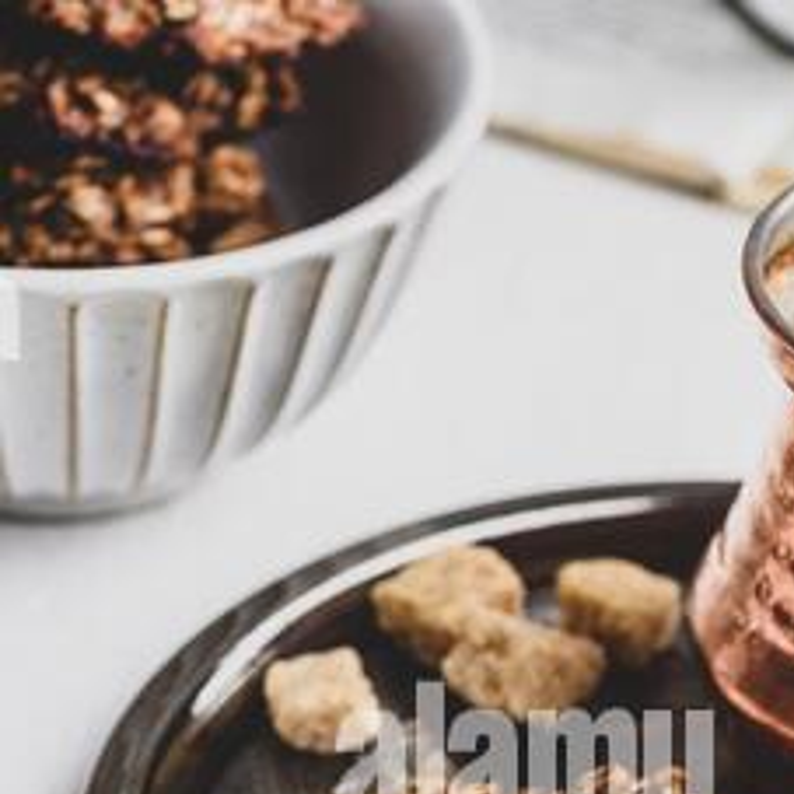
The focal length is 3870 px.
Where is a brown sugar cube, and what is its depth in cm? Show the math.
Position in the image: (522, 666)
Opposite edges: (445, 662), (603, 673)
Apparent size = √((603 - 445)² + (673 - 662)²) = 158 px
Actual size ≈ 2.4 cm
Depth = focal length × actual size / apparent size = 3870 × 2.4 / 158 = 58.8 cm
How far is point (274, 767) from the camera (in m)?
0.587
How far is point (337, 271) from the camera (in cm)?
60.6
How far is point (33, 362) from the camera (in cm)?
58.8
